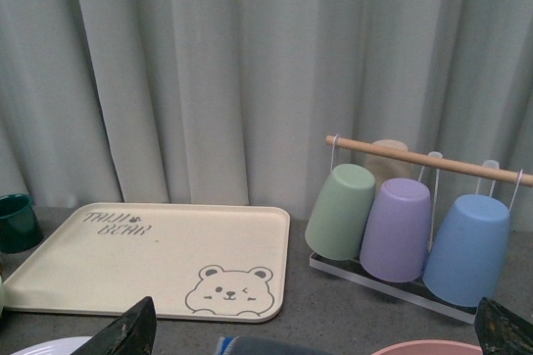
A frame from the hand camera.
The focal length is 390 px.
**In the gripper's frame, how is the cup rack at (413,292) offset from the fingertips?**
16.8 centimeters to the right, 26.1 centimeters down, 30.9 centimeters forward

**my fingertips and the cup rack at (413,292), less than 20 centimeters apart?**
No

